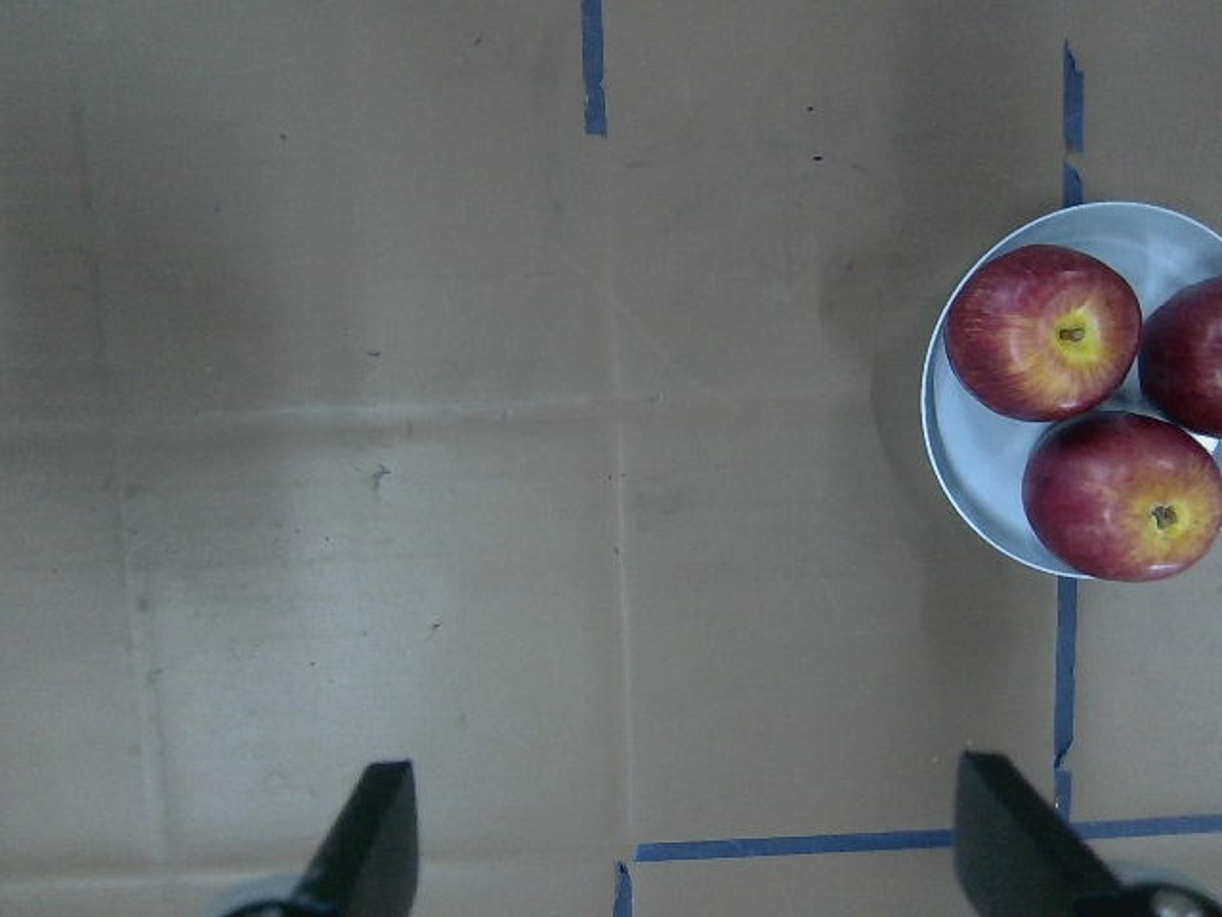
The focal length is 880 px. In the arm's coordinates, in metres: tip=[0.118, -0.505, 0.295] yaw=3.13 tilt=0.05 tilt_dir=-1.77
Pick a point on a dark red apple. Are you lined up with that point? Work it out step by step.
Dark red apple: at (1180, 335)
Where the gripper would land: (636, 547)
Error right in the image ≈ 0.245 m
Error up in the image ≈ 0.100 m
Image right, in the arm's axes = (cos(yaw), sin(yaw)) = (cos(3.13), sin(3.13)) = (-1.000, 0.012)
Image up, in the arm's axes = (-sin(yaw), cos(yaw)) = (-0.012, -1.000)
Move = error right × image right + error up × image up = 0.245 × (-1.000, 0.012) + 0.100 × (-0.012, -1.000) = (-0.246, -0.097) m
Goal = tip + move = (0.118, -0.505) + (-0.246, -0.097) = (-0.128, -0.602) m
Distance to move = √((-0.246)² + (-0.097)²) = 0.264 m
Lined up (within 0.02 m)? 0.264 ≥ 0.02, so no
